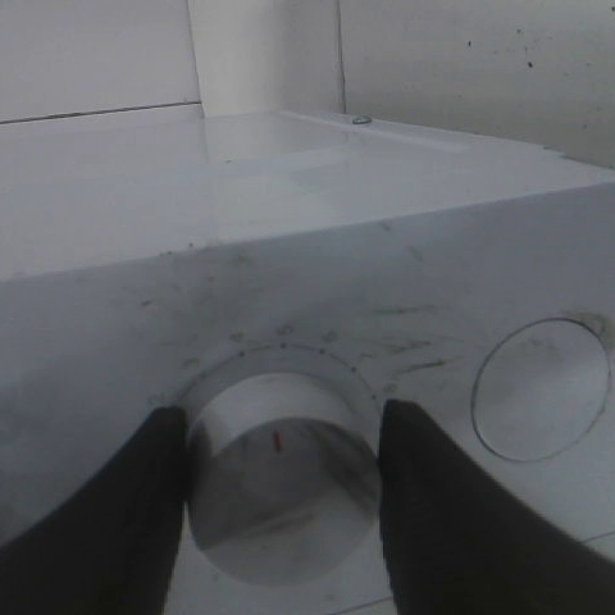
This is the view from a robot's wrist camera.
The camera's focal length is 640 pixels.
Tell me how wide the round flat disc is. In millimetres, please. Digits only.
35
